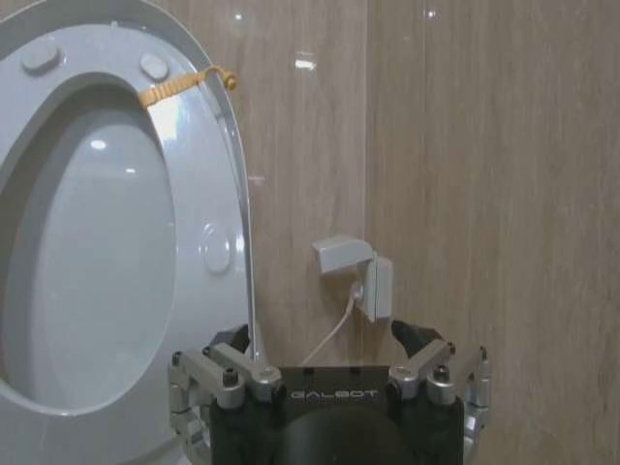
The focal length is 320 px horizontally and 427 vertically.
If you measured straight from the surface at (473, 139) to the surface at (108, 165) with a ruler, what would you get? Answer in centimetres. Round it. 50 cm
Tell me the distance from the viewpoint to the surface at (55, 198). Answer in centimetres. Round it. 40 cm
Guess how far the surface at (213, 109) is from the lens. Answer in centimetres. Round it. 42 cm
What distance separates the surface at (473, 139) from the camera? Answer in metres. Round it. 0.44 m
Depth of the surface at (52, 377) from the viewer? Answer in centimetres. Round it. 37 cm
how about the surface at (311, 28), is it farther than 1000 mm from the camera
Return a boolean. false
